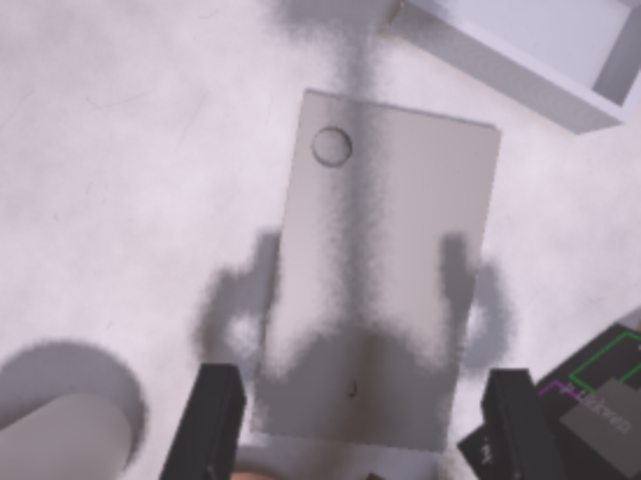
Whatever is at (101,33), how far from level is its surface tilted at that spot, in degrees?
0

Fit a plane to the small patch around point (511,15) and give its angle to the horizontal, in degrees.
0

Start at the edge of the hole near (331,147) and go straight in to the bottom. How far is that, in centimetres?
1.3

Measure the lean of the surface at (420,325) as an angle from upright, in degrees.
90

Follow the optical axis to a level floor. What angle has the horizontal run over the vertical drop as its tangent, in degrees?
5

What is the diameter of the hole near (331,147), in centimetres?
2.0

